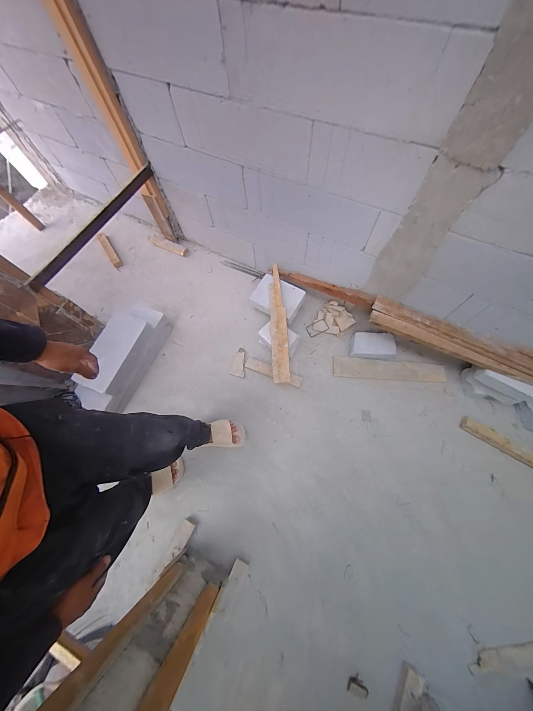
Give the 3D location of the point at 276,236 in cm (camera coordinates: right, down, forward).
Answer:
(5.1, -64.0, 127.1)

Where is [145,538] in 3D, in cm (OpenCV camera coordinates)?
(-53.9, 81.1, 104.6)

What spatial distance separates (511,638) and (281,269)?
188.7cm

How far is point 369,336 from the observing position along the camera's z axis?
130.4 cm

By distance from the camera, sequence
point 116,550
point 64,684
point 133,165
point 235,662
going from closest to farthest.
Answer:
point 64,684 → point 116,550 → point 235,662 → point 133,165

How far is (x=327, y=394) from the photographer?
49.05 inches

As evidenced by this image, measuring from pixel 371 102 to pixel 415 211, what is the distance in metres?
0.344

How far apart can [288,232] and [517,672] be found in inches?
78.48

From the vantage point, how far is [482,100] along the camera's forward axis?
21.66 inches

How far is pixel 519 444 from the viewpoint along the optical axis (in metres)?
1.108

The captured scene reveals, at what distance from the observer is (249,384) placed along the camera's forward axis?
130.9cm

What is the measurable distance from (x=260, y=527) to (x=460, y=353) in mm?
1184

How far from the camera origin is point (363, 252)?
105.0 centimetres

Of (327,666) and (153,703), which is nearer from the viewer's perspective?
(153,703)

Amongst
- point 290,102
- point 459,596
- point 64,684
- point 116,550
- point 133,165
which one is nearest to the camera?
point 64,684

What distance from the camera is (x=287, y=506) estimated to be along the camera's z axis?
3.582 ft

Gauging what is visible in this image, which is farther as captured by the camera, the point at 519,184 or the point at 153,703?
the point at 519,184

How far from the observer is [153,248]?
1766mm

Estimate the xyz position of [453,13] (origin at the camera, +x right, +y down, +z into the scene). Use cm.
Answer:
(39.7, -72.8, 50.2)

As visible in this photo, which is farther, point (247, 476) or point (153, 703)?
point (247, 476)

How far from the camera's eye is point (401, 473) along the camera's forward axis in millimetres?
1132

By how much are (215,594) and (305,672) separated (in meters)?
0.544

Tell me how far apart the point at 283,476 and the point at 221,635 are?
605mm
